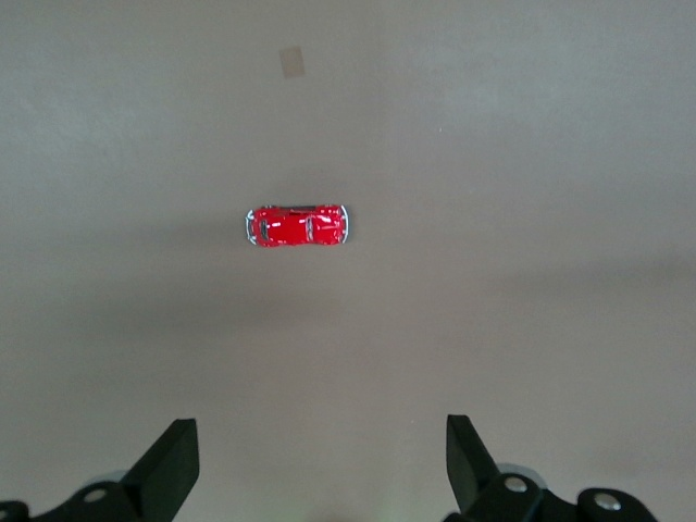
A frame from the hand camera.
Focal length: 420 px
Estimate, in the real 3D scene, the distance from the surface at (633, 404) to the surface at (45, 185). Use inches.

30.9 inches

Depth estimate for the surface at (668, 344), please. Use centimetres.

54.1 centimetres

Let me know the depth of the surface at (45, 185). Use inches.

18.6 inches

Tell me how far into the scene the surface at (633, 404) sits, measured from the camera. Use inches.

22.3 inches

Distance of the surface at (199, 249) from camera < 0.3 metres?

no

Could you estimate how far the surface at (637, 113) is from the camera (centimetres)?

46.1 centimetres

